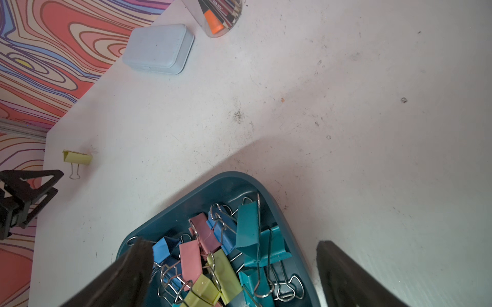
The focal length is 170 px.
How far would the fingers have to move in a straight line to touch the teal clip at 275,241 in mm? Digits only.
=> 116
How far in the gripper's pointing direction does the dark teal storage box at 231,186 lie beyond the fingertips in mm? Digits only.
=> 112
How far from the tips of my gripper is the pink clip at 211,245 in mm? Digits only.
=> 153
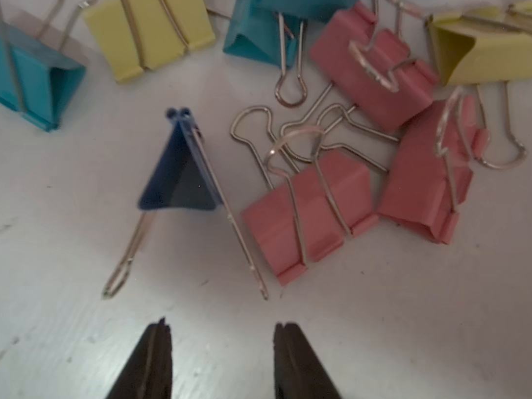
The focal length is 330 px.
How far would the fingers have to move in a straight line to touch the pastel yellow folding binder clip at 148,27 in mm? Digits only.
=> 123
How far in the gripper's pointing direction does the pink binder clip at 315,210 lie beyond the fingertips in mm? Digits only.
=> 51
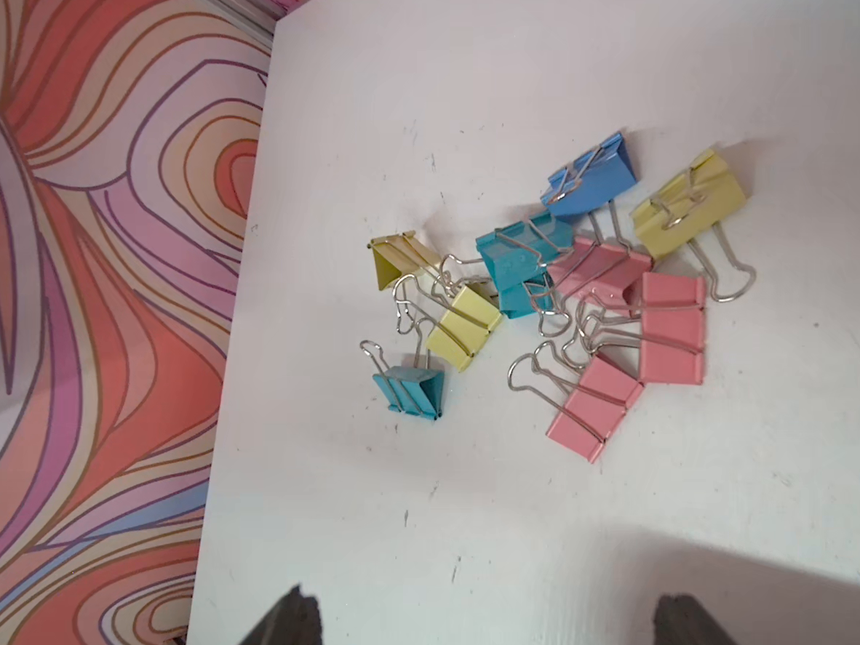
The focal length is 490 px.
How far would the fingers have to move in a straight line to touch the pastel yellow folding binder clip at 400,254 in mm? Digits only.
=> 289
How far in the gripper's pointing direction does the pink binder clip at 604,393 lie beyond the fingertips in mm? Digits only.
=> 171
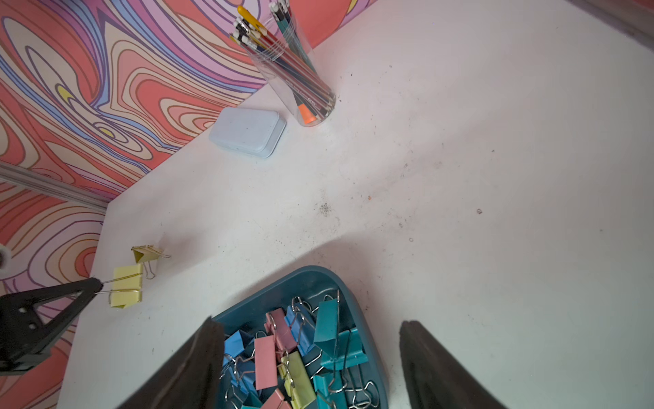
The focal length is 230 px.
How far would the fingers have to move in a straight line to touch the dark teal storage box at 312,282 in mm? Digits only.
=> 197
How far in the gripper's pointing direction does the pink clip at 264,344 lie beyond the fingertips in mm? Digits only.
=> 128
